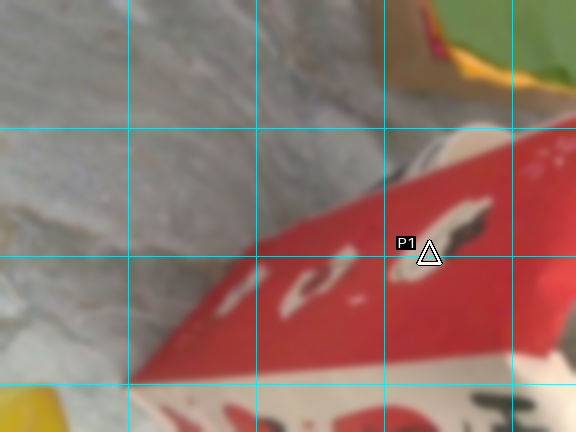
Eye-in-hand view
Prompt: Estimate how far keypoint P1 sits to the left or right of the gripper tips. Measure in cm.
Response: right 1.1

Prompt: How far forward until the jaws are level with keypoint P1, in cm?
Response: 10.2

